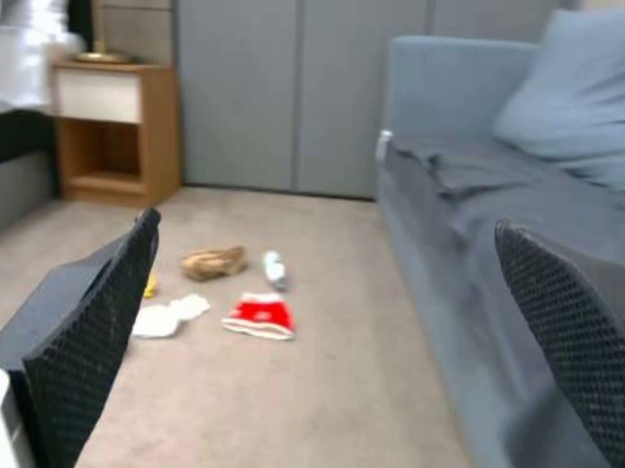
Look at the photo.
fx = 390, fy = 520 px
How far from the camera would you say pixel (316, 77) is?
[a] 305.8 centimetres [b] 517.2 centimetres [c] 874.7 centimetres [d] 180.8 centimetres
d
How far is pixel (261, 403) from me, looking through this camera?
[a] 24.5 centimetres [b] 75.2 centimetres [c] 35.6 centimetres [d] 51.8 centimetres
b
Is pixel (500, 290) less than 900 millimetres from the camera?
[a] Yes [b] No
a
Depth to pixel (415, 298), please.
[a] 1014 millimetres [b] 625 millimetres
a
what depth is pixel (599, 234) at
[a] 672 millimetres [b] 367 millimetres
a
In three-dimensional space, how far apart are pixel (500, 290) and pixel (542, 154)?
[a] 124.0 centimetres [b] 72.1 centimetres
b
